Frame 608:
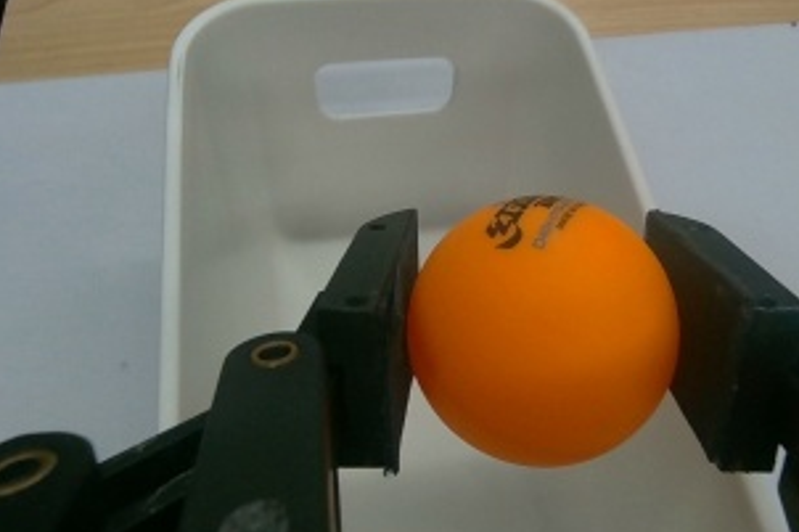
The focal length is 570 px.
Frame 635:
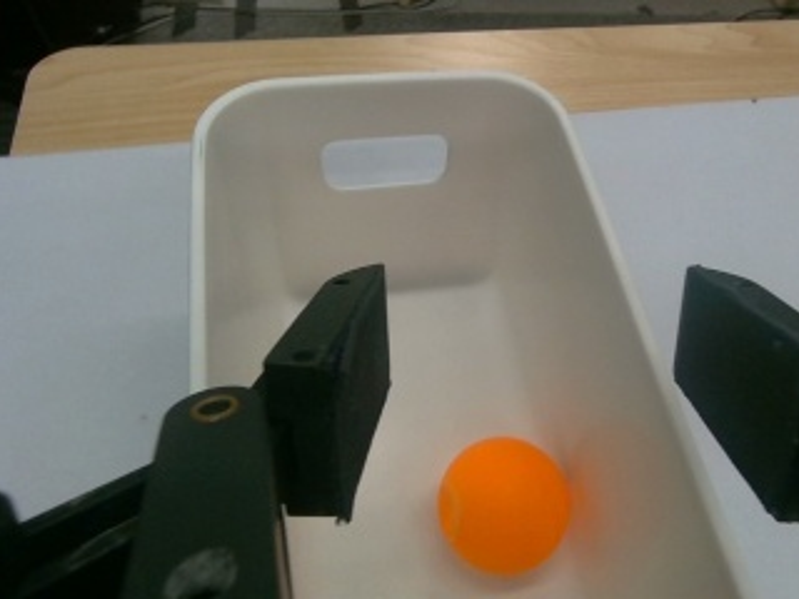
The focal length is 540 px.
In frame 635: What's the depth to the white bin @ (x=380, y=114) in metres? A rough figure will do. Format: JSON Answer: {"estimate_m": 0.16}
